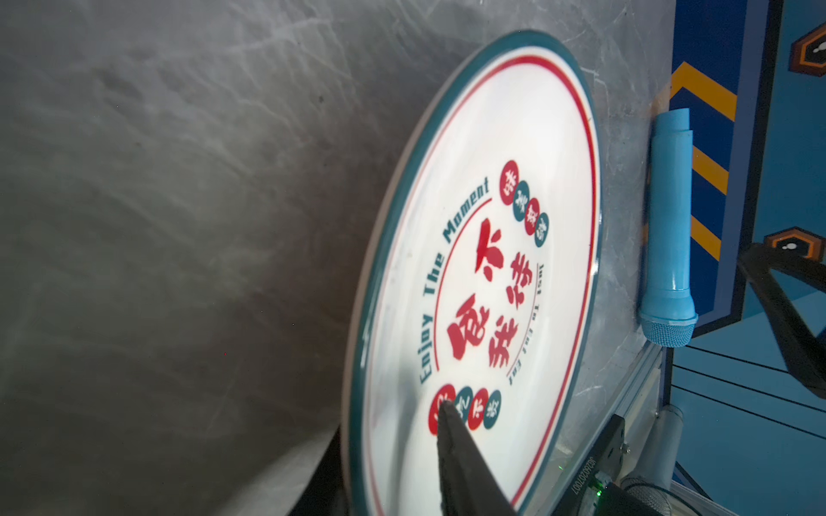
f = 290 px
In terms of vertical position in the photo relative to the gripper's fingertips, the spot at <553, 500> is further down.
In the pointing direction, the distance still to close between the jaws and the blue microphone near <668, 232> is 21.6 centimeters.
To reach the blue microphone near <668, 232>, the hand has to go right.
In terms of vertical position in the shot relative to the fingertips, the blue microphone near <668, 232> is further up.
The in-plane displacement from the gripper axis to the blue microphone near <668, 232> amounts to 28.3 centimeters to the right and 3.1 centimeters down.
